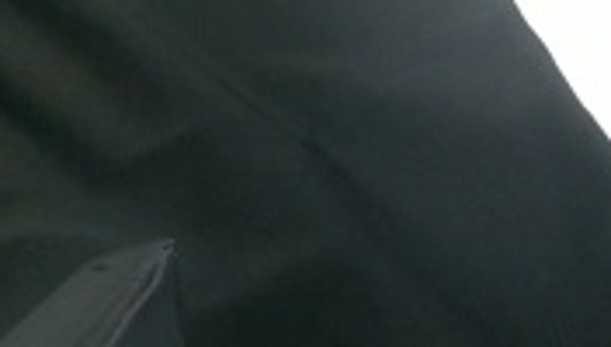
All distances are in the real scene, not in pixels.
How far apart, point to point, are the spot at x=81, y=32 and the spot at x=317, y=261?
They're about 4.4 inches apart.
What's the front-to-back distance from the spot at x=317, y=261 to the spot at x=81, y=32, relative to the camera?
Something like 2.6 inches.
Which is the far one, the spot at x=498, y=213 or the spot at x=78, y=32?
The spot at x=78, y=32 is deeper.
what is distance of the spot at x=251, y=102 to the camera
Around 7.9 inches.
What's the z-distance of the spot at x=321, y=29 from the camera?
Depth: 8.4 inches.
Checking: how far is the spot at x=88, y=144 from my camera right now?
Estimated at 8.1 inches.
